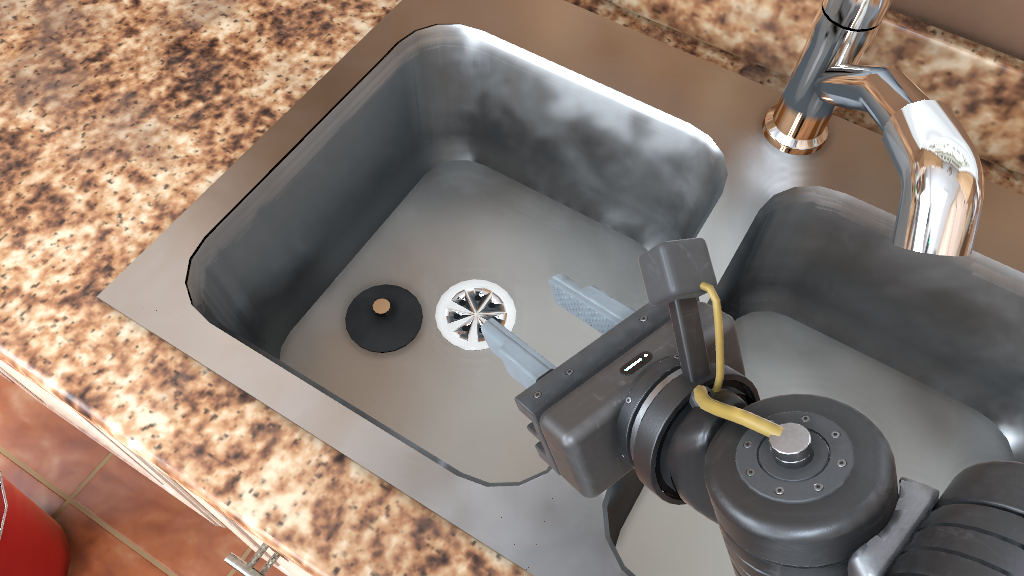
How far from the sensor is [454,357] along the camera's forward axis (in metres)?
0.819

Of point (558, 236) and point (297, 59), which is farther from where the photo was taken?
point (558, 236)

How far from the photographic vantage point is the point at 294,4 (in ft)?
2.724

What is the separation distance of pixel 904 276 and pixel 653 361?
46.0 centimetres

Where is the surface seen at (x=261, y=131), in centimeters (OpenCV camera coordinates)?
(-23.3, -14.6, 74.1)

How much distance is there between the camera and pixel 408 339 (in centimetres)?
82.4

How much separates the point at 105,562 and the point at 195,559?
158 mm

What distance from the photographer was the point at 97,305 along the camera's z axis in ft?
2.111

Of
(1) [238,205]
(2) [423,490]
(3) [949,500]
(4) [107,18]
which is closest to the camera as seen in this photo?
(3) [949,500]

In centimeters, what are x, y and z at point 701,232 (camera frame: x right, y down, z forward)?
(16.4, -4.8, 68.9)

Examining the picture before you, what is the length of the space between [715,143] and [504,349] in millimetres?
383

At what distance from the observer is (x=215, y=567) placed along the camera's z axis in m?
1.415

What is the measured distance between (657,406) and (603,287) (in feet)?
1.679

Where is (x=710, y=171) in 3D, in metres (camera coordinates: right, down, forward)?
(0.188, -0.110, 0.755)

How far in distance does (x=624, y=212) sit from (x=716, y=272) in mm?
233

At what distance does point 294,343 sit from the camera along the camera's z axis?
818 mm

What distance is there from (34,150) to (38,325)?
7.40 inches

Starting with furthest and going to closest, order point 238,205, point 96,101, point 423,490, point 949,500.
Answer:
1. point 96,101
2. point 238,205
3. point 423,490
4. point 949,500

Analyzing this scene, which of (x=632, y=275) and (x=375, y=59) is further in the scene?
(x=632, y=275)

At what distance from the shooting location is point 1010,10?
650 mm

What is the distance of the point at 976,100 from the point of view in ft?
2.304

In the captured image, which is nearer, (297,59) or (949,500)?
(949,500)

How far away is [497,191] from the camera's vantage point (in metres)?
0.927
